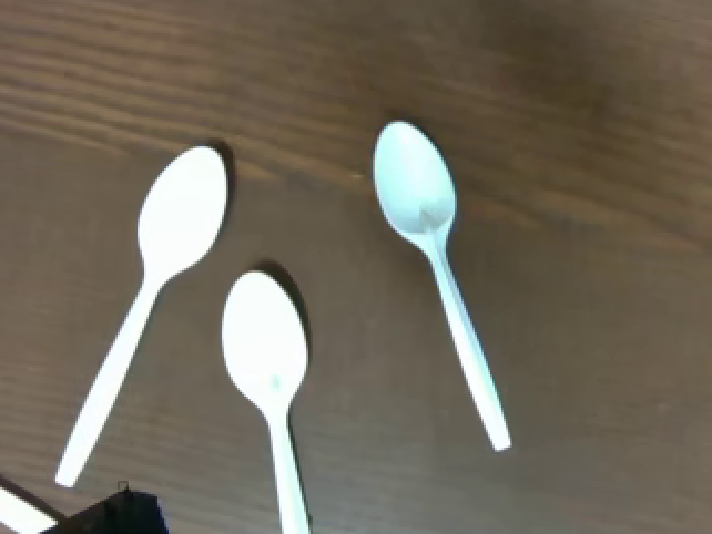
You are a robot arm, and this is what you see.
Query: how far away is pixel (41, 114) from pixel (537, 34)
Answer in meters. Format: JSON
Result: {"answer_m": 0.258}
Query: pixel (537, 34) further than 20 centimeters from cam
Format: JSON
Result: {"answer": true}
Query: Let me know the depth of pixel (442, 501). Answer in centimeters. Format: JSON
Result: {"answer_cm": 34.2}
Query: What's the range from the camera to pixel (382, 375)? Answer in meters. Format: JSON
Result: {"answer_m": 0.356}
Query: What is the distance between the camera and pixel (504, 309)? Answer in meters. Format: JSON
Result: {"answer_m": 0.356}
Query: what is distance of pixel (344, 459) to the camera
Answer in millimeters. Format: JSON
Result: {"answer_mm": 350}
